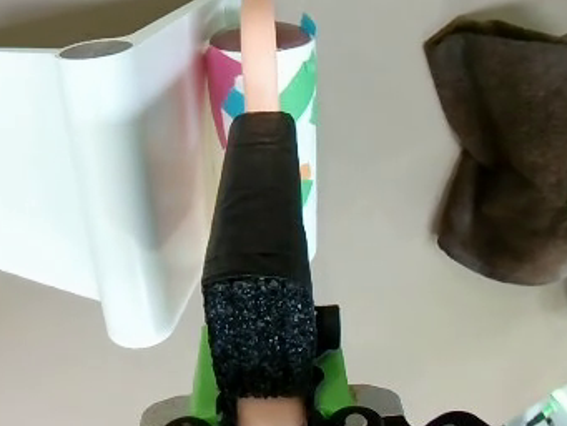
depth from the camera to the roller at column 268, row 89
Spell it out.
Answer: Nineteen centimetres
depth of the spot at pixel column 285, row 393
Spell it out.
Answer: Eleven centimetres
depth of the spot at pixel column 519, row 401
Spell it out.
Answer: Fifty-five centimetres
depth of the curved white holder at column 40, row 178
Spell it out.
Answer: Twenty-one centimetres
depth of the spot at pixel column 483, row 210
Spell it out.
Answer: Thirty-six centimetres
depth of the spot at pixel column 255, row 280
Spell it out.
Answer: Eleven centimetres
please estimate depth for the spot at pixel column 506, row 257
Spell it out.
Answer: Thirty-six centimetres
